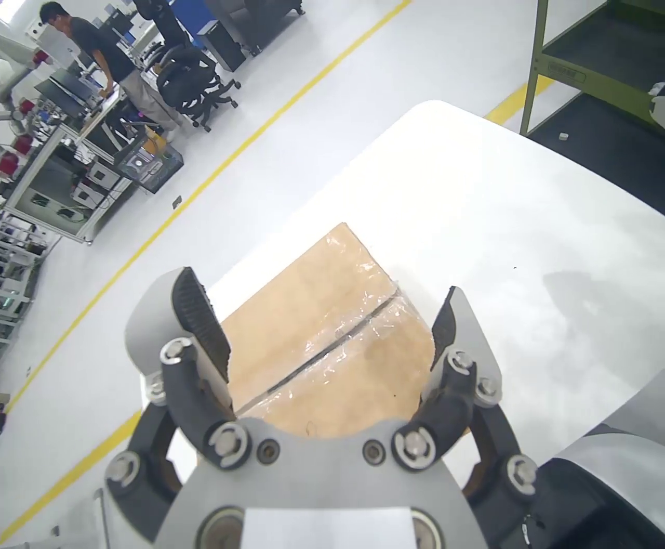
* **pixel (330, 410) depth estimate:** 23 centimetres
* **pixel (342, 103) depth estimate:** 170 centimetres
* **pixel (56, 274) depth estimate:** 310 centimetres
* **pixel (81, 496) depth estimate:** 142 centimetres
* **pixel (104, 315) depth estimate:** 210 centimetres
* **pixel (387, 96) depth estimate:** 153 centimetres
